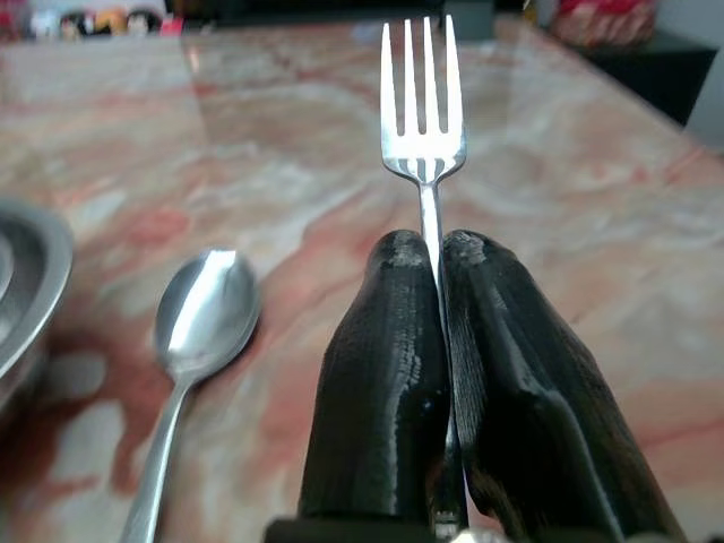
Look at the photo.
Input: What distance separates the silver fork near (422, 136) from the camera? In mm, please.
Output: 123
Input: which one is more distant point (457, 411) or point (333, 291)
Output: point (333, 291)
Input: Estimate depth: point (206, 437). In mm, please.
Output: 143
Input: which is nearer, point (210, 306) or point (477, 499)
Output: point (477, 499)
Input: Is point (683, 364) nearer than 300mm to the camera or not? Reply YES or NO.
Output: YES
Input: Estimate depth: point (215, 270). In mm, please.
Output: 182
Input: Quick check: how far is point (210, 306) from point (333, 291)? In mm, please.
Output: 52
